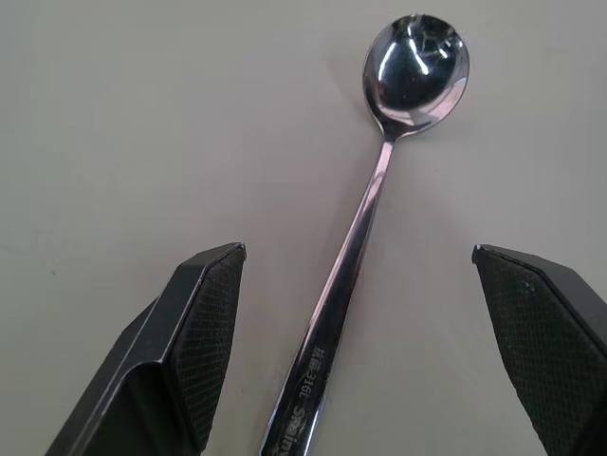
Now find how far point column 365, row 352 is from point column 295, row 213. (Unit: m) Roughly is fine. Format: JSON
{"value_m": 0.05}
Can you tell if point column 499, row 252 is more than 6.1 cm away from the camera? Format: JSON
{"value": true}
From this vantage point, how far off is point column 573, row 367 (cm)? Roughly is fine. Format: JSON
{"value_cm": 6}
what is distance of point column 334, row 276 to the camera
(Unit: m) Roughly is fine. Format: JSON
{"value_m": 0.12}
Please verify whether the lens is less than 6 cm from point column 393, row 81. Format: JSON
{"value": false}
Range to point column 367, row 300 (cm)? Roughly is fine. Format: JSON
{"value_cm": 12}
